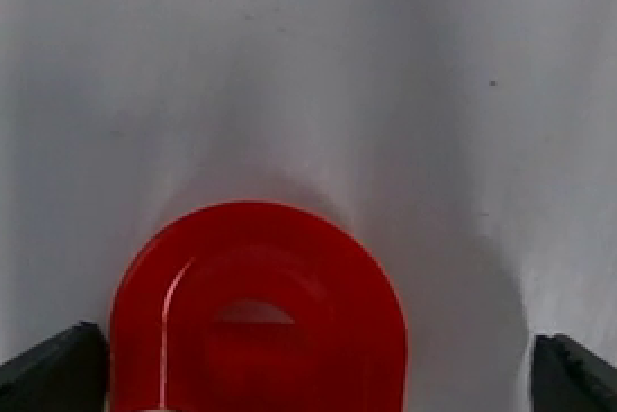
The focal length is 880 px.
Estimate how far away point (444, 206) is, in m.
0.154
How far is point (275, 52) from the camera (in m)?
0.146
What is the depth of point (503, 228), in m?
0.156
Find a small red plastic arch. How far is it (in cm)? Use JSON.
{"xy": [255, 323], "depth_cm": 14.5}
